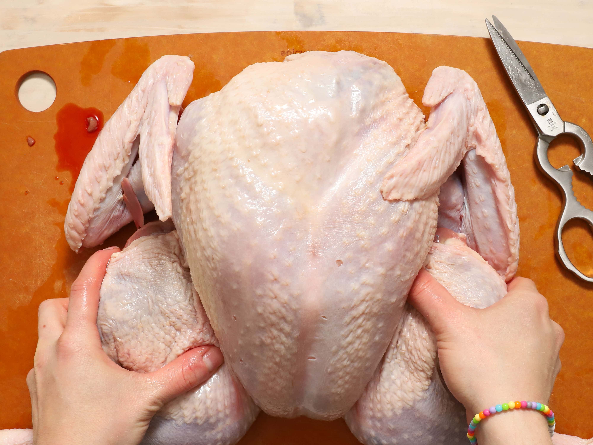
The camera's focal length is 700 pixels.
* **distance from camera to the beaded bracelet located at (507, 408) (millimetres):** 444
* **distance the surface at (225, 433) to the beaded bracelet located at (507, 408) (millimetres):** 193
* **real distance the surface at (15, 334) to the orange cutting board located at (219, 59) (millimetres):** 274
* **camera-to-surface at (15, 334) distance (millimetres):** 566
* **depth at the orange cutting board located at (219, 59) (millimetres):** 556
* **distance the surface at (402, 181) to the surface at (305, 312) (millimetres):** 101
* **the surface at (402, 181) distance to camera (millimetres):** 435
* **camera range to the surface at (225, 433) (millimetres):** 496
